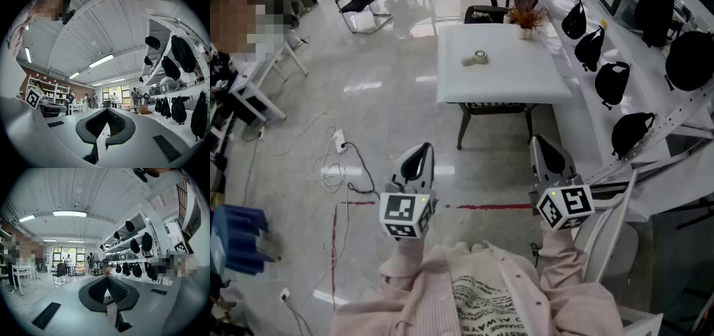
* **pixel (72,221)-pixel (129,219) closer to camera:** pixel (129,219)
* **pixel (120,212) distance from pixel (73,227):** 2.5 m
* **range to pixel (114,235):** 1.3 m
